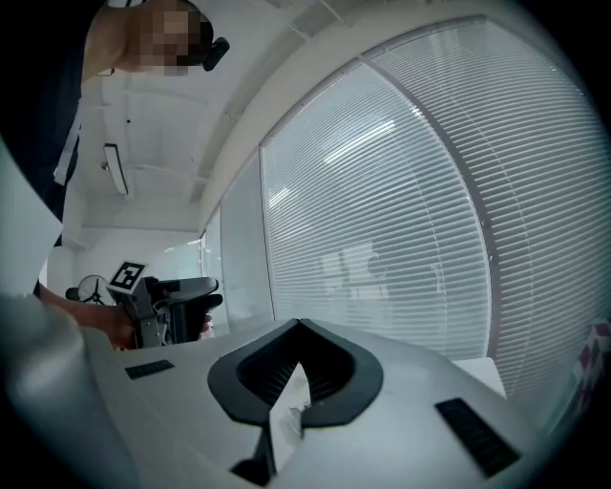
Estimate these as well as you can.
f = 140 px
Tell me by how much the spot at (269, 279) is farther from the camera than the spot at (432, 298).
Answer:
Roughly 22.9 inches
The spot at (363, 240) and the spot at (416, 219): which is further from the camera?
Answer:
The spot at (363, 240)
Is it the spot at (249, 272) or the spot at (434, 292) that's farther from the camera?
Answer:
The spot at (249, 272)
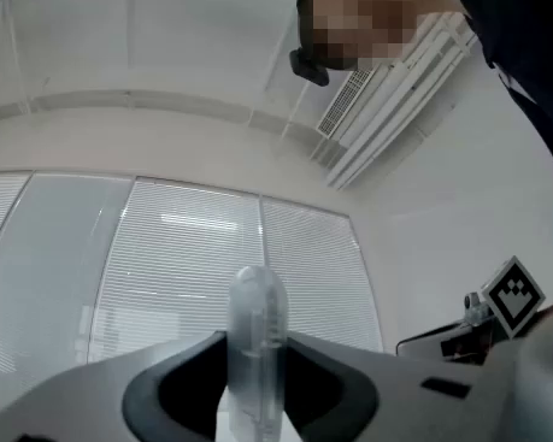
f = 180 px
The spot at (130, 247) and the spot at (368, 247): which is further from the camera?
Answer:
The spot at (368, 247)
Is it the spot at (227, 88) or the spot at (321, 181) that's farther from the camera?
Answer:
The spot at (321, 181)
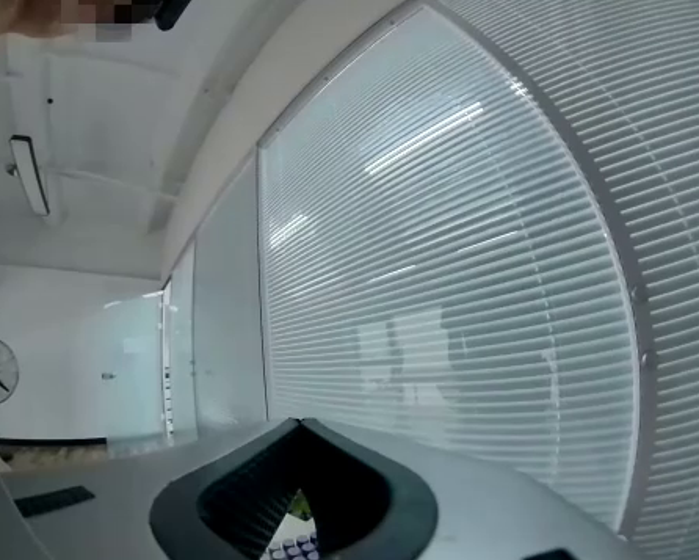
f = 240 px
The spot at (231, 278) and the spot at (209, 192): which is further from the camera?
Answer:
The spot at (209, 192)
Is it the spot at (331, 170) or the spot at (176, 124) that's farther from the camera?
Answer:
The spot at (176, 124)
